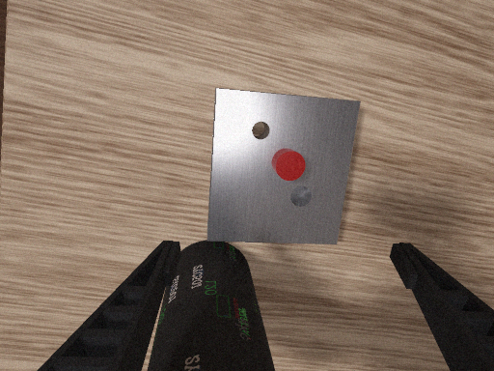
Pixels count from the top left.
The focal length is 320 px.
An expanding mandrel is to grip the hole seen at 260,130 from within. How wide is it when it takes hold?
1 centimeter
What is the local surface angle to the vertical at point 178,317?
0 deg
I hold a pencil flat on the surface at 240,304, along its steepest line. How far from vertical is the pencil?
0 deg
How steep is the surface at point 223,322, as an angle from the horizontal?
90 deg
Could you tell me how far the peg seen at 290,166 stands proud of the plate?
1 centimeter
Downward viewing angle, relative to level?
74 deg
